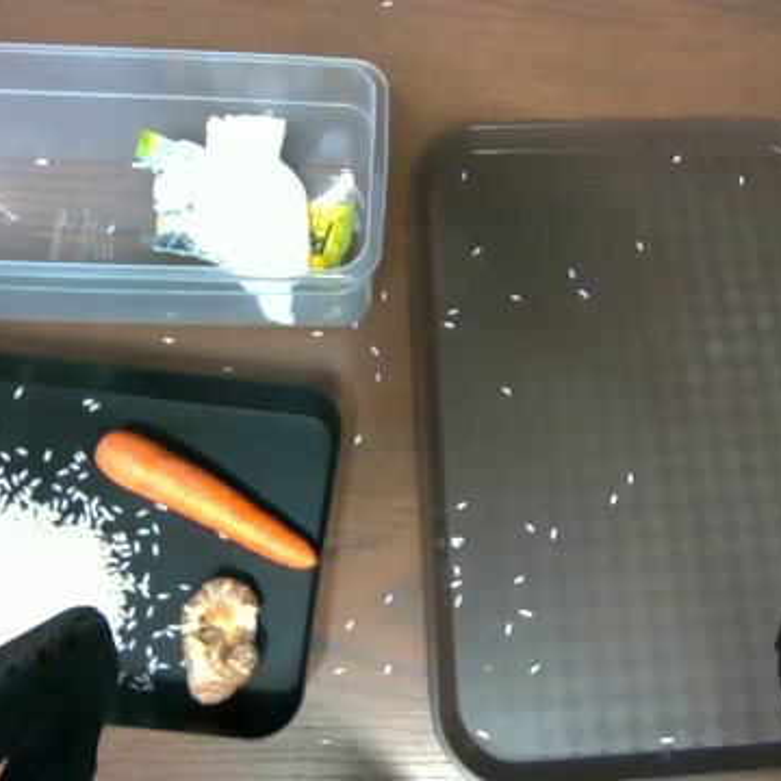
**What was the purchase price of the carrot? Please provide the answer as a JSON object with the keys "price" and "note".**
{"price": null, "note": "The purchase price cannot be determined from the photo."}

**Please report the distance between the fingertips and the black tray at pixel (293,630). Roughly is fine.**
13 inches

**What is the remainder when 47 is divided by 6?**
The remainder when 47 is divided by 6 is 5.

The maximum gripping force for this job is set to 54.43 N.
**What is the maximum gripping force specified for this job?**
The maximum gripping force specified for this job is 54.43 N.

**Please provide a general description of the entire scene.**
A wooden surface holds two dark trays and a clear plastic container, viewed from above. One tray contains a carrot, a brown wrinkled item resembling a dried mushroom, and a pile of small white grains, while the container holds a white item and small packets with yellow-green parts. Many white grains are also scattered across the other tray and the table.

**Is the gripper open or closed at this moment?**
The gripper appears to be open, as its dark fingers are far apart at opposite edges of the view.

